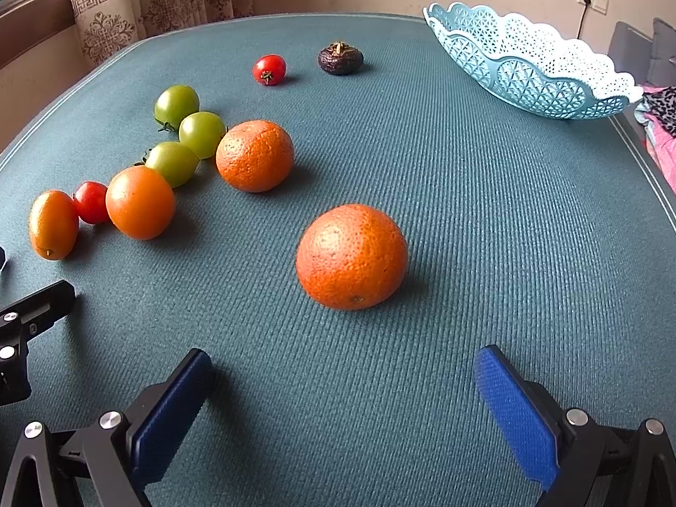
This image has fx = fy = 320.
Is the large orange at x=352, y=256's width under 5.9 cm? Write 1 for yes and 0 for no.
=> 1
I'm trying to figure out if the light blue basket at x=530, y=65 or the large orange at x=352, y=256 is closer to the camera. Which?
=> Pretty sure it's the large orange.
